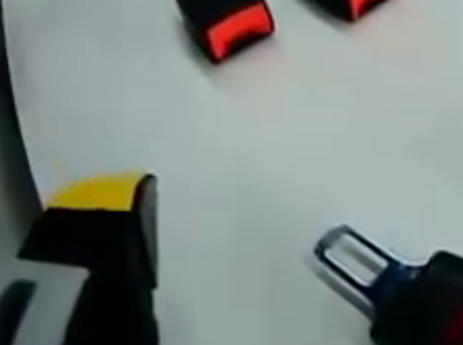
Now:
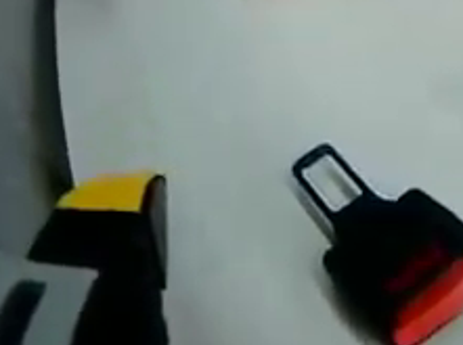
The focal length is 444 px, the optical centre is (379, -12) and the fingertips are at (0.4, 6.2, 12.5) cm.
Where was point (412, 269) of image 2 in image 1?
[458, 323]
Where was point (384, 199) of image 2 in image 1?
[412, 266]
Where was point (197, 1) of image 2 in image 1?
[171, 93]
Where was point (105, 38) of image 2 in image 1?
[80, 139]
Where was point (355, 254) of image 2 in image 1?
[397, 321]
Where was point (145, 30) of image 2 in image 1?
[121, 128]
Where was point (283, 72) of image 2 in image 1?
[276, 158]
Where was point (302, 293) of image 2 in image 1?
out of view
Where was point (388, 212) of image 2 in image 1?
[420, 276]
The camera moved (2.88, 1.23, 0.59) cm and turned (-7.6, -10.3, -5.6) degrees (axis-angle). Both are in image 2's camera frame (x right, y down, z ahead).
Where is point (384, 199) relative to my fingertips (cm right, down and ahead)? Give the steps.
In image 1: (412, 266)
Lens distortion: significant, but it mostly cancels in the depth
With the camera's turn undone = (412, 266) rotated by (7.6, 10.3, 5.6) degrees = (465, 201)
Parallax in x = 465 - 384 = 81 px
Pixels from centre = 465 - 379 = 86 px
Depth = (focal length * move right - pixels from centre * move ahead) / parallax = (444 * 2.88 - 86 * 0.59) / 81 = (1278.72 - 50.74) / 81 = 1227.98 / 81 = 15.2 cm
Right of the camera: about 0.2 cm
Down from the camera: about 7.9 cm
Offset = (right, down, depth) - fingertips = (0.2, 7.9, 15.2) - (0.4, 6.2, 12.5) = (-0.2, 1.7, 2.7) cm
Between the fingers? no
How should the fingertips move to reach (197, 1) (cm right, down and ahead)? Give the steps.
In image 1: (171, 93)
Lens distortion: too large to triangulate
Estimated depth: about 27.3 cm
Right of the camera: about -11.9 cm
Down from the camera: about 0.8 cm
Offset = (right, down, depth) - fingertips = (-11.9, 0.8, 27.3) - (0.4, 6.2, 12.5) = (-12.3, -5.4, 14.8) cm
Between the fingers? no
